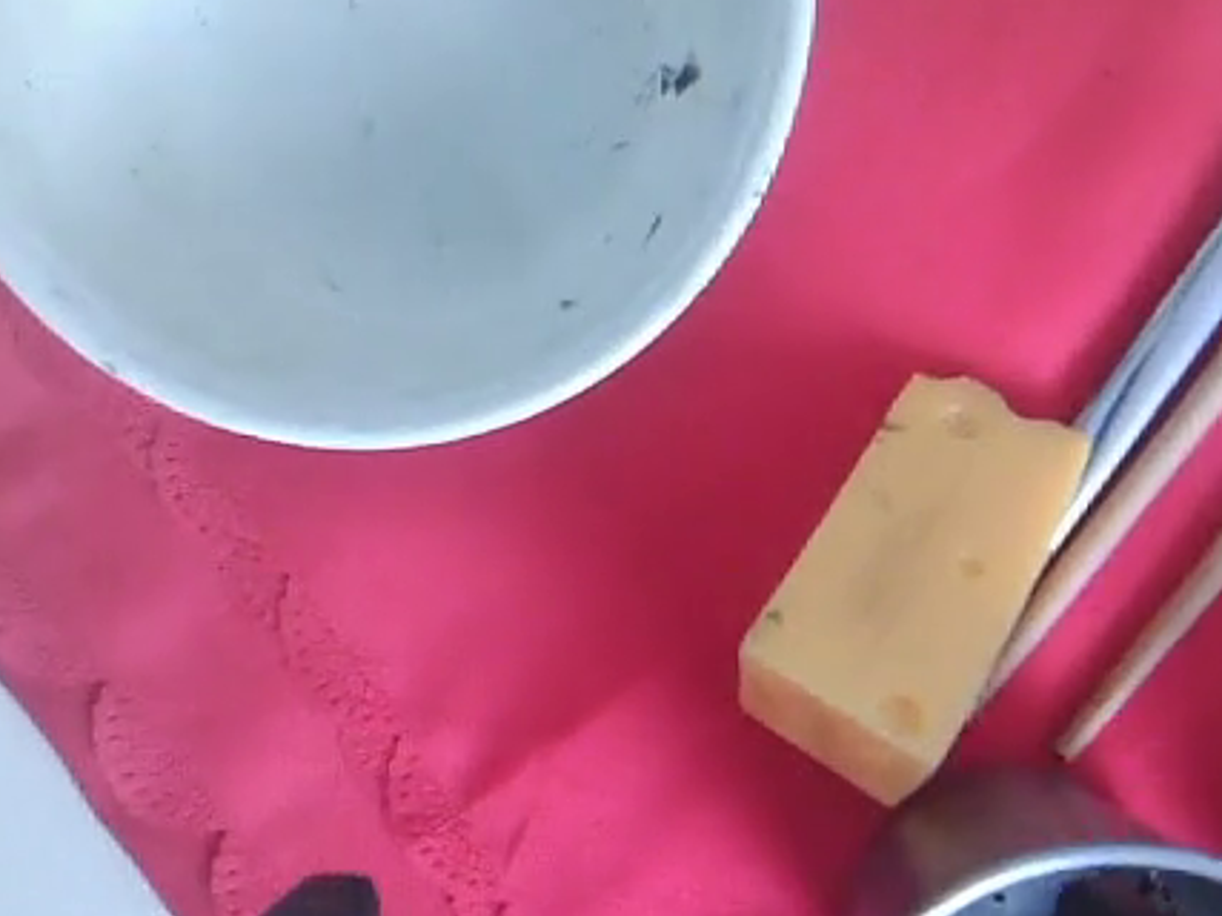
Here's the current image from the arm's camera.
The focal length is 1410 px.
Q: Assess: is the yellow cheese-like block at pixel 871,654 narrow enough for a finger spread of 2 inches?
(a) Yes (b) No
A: (a) Yes
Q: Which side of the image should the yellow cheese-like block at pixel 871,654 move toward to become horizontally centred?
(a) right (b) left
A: (b) left
